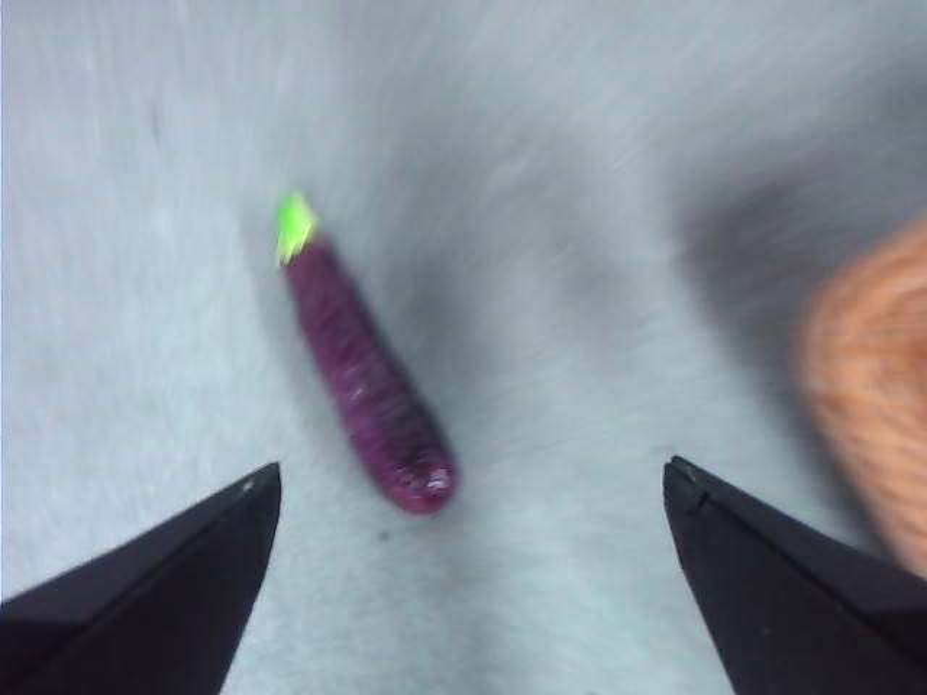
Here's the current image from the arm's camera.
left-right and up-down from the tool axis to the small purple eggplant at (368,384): Left 4.9 cm, down 5.1 cm
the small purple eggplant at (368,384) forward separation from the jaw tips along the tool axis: 16.5 cm
